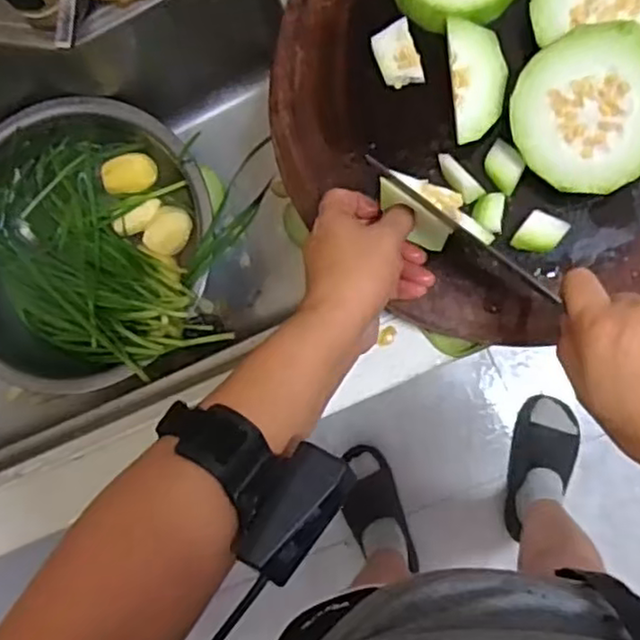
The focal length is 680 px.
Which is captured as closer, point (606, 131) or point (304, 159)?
point (606, 131)

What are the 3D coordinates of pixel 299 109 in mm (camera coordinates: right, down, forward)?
(-17, -166, 537)

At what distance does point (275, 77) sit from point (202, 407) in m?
0.295

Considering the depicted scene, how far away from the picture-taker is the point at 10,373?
30.87 inches

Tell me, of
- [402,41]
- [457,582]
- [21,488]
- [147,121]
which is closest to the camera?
[457,582]

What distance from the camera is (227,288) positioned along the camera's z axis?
2.634 ft

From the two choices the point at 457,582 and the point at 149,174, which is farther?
the point at 149,174

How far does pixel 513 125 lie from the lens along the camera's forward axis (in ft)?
1.565

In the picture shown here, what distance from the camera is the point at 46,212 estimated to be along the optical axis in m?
0.819

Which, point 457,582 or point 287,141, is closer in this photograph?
point 457,582

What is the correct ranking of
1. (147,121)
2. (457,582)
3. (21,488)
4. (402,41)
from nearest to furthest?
(457,582) → (402,41) → (21,488) → (147,121)

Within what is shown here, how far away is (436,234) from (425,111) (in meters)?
0.102

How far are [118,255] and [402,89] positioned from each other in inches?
15.44

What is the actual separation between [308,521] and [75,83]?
24.09 inches

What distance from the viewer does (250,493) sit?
35.2cm

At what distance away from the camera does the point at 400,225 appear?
45.2 cm

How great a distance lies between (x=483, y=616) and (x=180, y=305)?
1.399ft

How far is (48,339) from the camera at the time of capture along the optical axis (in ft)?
2.609

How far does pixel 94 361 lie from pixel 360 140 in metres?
0.430

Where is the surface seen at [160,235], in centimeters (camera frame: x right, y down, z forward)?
(-18.2, -9.5, 76.4)

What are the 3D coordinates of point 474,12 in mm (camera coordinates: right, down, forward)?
(111, -224, 501)

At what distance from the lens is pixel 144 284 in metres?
0.740

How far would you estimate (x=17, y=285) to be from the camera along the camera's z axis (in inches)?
31.59
